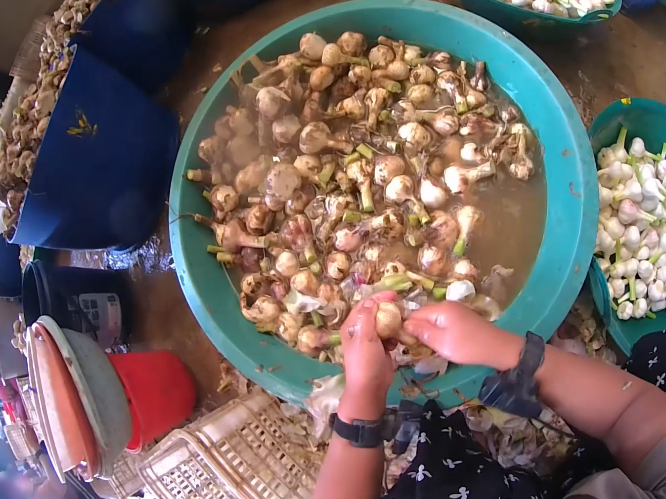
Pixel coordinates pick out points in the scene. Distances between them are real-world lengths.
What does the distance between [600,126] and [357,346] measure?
1.894ft

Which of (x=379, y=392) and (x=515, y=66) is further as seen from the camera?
(x=515, y=66)

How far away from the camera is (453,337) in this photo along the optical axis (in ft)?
0.959

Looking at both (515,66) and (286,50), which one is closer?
(515,66)

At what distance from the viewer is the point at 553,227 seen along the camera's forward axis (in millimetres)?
403

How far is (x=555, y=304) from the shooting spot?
331 mm

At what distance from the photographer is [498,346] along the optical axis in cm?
26.6

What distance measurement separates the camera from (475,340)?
0.278 meters

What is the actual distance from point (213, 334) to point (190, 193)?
0.897 ft

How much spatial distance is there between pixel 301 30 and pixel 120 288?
95.4 cm

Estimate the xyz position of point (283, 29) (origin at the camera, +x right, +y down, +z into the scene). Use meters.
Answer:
(-0.117, -0.446, 0.496)

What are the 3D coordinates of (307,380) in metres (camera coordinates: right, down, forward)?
(-0.045, 0.206, 0.451)

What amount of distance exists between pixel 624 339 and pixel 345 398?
1.541 feet

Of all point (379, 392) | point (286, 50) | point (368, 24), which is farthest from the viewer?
point (286, 50)

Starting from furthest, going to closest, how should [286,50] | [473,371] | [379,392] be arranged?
[286,50] > [473,371] > [379,392]

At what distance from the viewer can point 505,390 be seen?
0.232 m

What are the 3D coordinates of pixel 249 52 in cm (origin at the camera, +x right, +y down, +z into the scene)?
(-18.6, -40.1, 51.5)

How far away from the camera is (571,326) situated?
17.04 inches

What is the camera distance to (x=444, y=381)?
1.264 feet

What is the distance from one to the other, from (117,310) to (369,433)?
898 millimetres

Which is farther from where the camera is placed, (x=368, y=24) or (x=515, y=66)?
(x=368, y=24)

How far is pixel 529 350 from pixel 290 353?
0.386m

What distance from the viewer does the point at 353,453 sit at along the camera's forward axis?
0.967 feet
